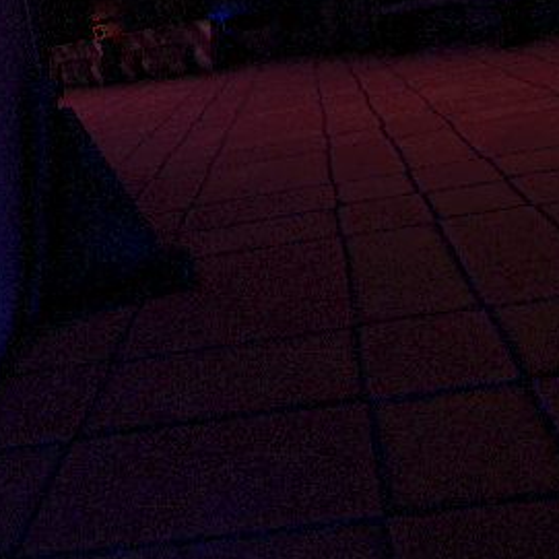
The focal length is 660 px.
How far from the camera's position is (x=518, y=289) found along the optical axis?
7.64 feet

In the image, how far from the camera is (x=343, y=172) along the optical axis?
4096 millimetres

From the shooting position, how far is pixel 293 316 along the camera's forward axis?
246cm

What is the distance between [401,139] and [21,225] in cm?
288

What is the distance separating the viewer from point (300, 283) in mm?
2713

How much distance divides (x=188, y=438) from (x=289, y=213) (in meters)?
1.87

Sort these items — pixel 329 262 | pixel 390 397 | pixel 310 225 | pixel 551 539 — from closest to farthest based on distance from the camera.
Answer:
pixel 551 539
pixel 390 397
pixel 329 262
pixel 310 225

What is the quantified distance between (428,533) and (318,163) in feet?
10.6

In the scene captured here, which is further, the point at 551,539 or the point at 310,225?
the point at 310,225

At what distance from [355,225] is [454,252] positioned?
0.62m

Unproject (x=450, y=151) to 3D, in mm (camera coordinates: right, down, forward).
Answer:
(1061, -808, 4071)

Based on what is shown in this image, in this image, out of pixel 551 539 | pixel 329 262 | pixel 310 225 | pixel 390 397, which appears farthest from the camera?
pixel 310 225

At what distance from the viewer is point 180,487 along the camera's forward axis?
5.64ft

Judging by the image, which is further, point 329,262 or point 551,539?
point 329,262

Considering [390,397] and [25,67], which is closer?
[390,397]

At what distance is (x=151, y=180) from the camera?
4.85 metres

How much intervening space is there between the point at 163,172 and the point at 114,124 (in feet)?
10.4

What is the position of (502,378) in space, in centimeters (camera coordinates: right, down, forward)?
(63, 27, 189)

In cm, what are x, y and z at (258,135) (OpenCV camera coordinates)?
(-18, -127, 564)

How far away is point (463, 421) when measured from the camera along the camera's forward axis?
1750 millimetres

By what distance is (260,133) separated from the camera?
5709 mm

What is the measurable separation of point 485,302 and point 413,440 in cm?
76

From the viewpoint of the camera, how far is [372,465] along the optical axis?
5.47 feet
